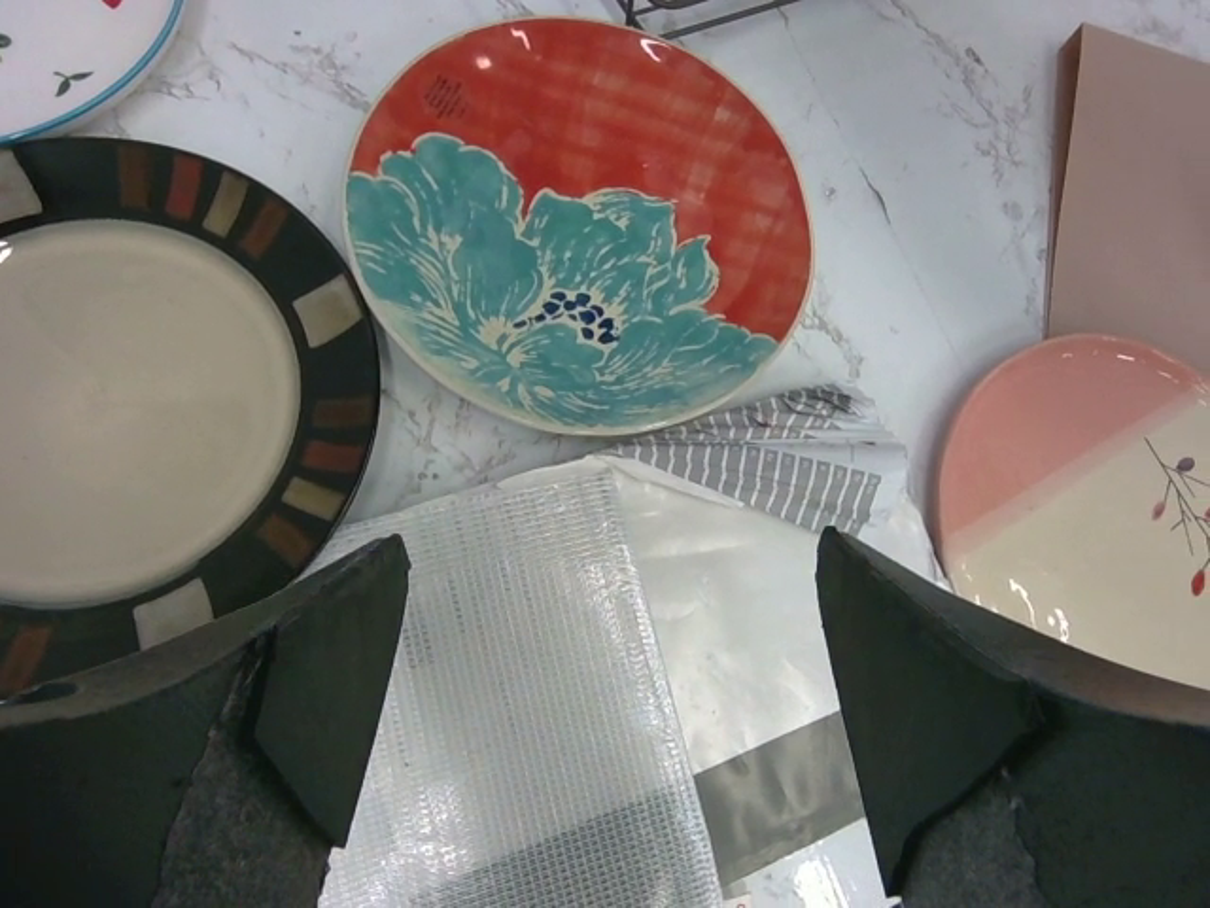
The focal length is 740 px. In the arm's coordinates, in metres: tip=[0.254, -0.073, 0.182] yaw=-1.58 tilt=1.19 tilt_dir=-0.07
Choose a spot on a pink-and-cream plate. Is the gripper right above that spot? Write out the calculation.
Pink-and-cream plate: at (1072, 487)
Spot straight below the gripper: (550, 621)
Error right in the picture ≈ 0.261 m
Error up in the picture ≈ 0.070 m
Picture right, in the arm's axes = (cos(yaw), sin(yaw)) = (cos(-1.58), sin(-1.58)) = (-0.009, -1.000)
Picture up, in the arm's axes = (-sin(yaw), cos(yaw)) = (1.000, -0.009)
Move = error right × picture right + error up × picture up = 0.261 × (-0.009, -1.000) + 0.070 × (1.000, -0.009) = (0.068, -0.262) m
New position = tip + move = (0.254, -0.073) + (0.068, -0.262) = (0.322, -0.335) m
Length of the move = √(0.068² + (-0.262)²) = 0.271 m
Lined up (within 0.02 m)? 0.271 ≥ 0.02, so no
